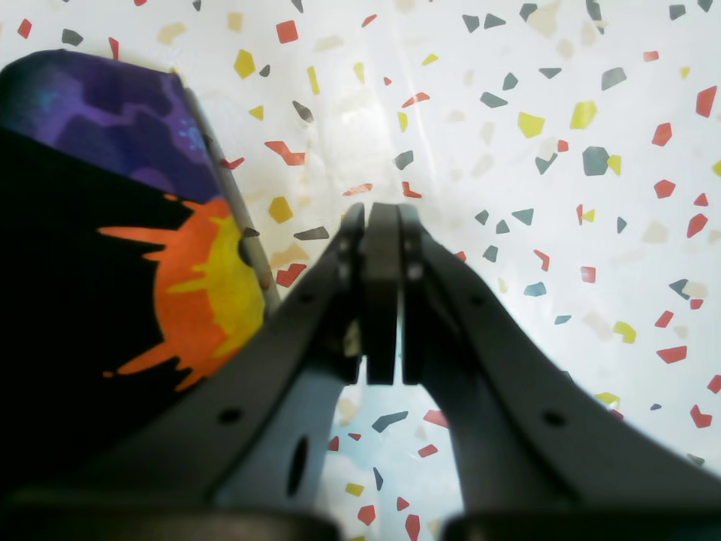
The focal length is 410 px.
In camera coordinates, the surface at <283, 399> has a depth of six centimetres.
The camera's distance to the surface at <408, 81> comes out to twenty centimetres.
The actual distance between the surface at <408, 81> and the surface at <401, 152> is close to three centimetres.
